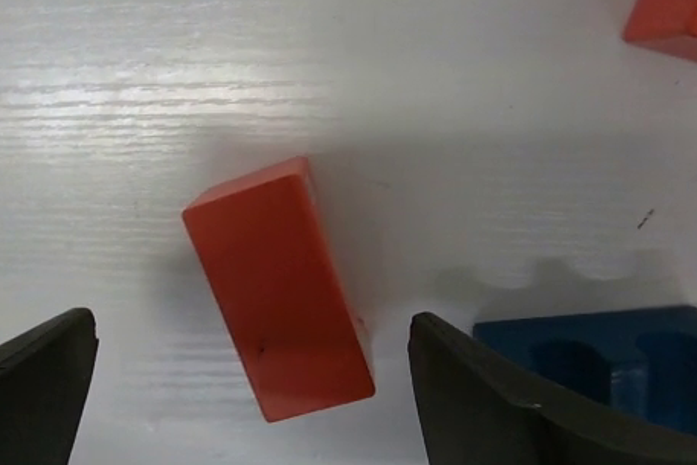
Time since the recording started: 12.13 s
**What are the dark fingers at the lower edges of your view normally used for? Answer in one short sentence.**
They are normally used to grip and hold objects.

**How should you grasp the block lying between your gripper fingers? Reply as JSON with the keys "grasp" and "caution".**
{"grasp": "Line the fingers up with its two long sides and close them evenly", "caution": "Avoid bumping the blue object beside the right finger"}

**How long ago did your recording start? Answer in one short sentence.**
The recording started 12.13 s ago.

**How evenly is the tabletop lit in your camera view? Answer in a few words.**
Unevenly, with glare at upper left.

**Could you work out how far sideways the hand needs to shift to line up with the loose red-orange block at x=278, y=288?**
0.7 centimeters to the right

